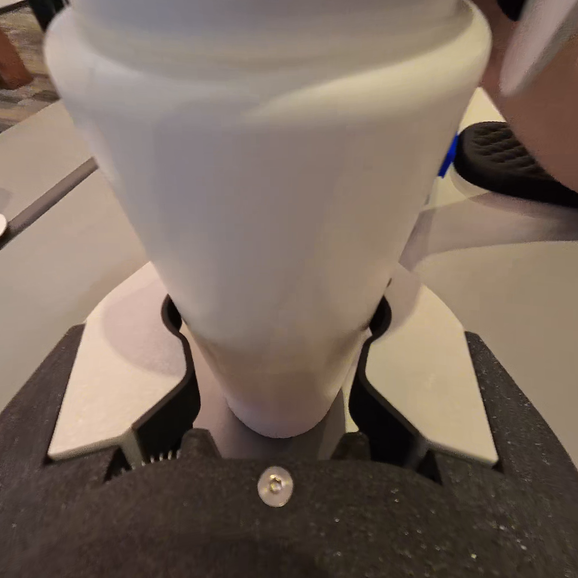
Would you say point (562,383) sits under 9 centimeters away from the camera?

no

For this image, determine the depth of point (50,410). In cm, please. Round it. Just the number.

6

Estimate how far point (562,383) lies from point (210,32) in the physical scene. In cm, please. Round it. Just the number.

27

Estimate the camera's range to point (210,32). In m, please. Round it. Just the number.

0.03

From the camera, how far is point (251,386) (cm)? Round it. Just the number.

11

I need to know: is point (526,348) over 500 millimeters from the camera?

no

